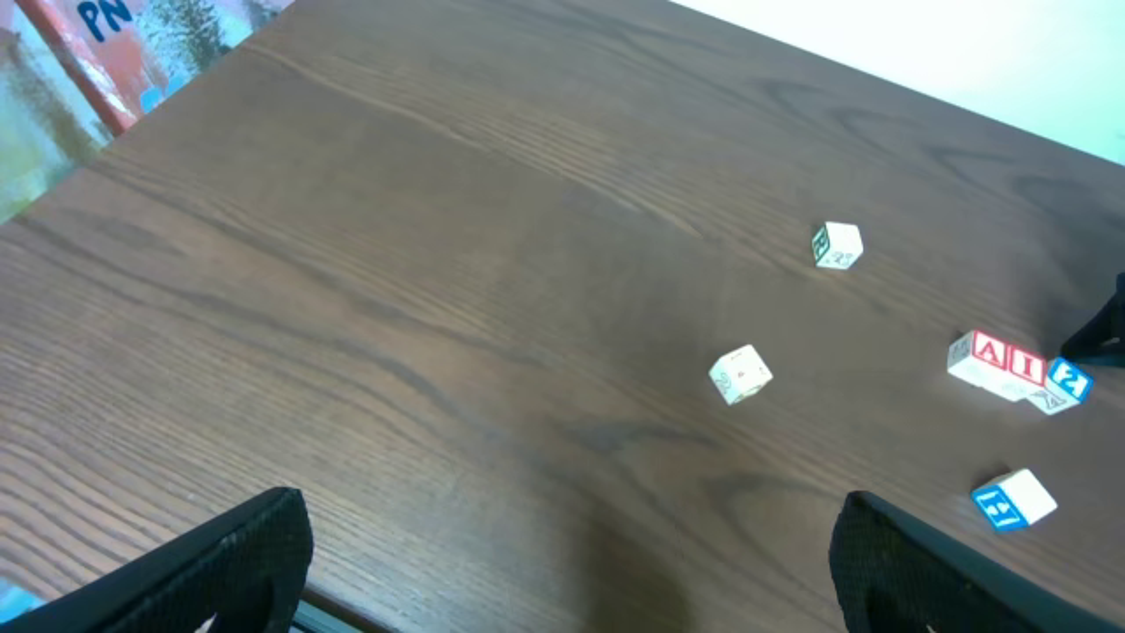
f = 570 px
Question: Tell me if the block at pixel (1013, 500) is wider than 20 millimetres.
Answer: yep

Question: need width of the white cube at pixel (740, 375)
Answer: 38 millimetres

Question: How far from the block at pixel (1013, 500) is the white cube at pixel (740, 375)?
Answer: 204 millimetres

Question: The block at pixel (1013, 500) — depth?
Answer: 396 millimetres

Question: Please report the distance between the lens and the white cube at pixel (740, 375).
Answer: 426 millimetres

